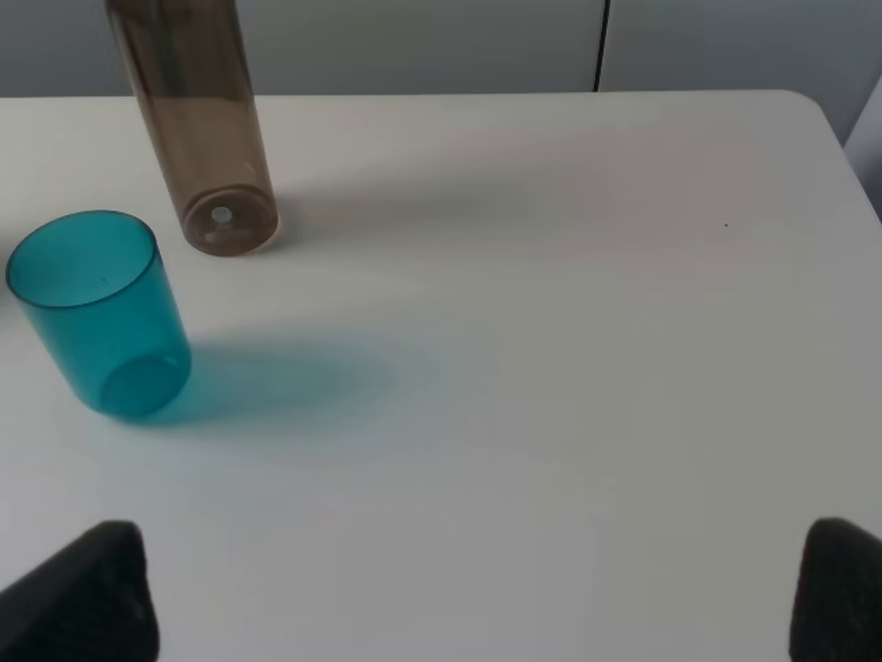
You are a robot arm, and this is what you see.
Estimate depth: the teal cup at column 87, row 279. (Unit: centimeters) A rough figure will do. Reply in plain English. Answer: Seen from the camera, the teal cup at column 87, row 279 lies at a depth of 44 centimeters.
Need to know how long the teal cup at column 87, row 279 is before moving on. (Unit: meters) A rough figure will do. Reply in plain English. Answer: Measured along its longest side, the teal cup at column 87, row 279 is about 0.11 meters.
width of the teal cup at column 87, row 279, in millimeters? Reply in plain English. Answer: The true width of the teal cup at column 87, row 279 is 64 millimeters.
